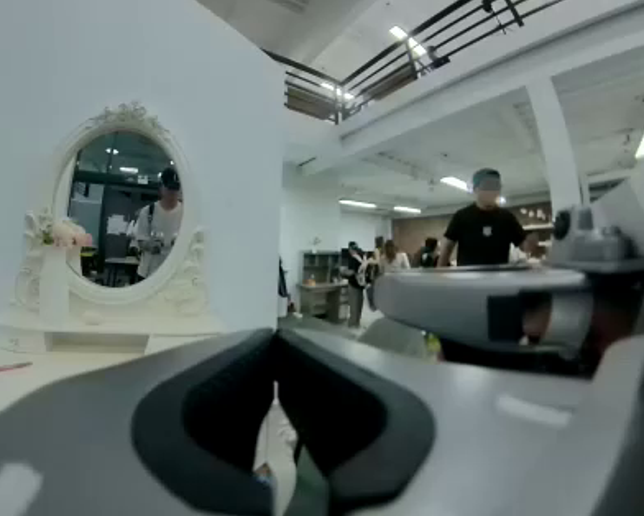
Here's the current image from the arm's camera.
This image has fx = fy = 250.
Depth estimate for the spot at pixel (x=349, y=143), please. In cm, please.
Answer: roughly 316.3 cm
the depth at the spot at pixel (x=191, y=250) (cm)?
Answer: roughly 78.9 cm
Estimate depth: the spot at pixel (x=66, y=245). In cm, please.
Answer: roughly 48.8 cm
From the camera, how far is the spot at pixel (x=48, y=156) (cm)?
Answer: roughly 44.2 cm
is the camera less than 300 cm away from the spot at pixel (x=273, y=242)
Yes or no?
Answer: yes
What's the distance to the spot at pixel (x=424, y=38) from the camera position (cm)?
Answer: roughly 227.3 cm
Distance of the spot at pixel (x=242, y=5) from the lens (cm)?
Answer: roughly 279.7 cm
